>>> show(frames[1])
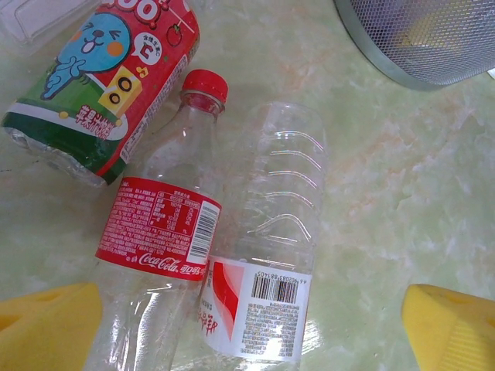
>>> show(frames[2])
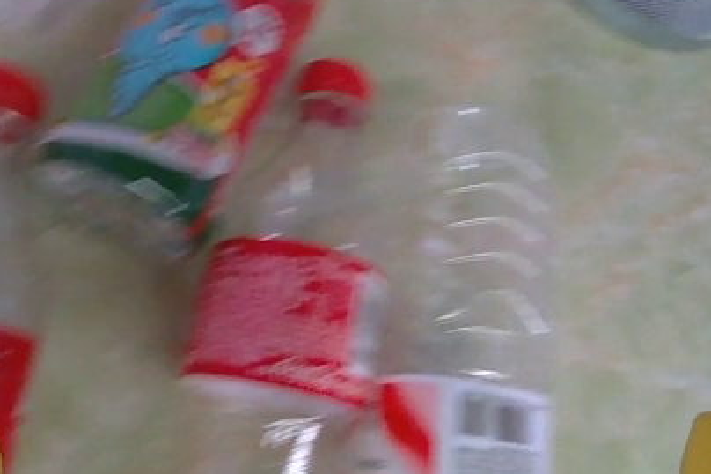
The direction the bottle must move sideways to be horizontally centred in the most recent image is right.
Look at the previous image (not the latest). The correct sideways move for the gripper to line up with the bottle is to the left.
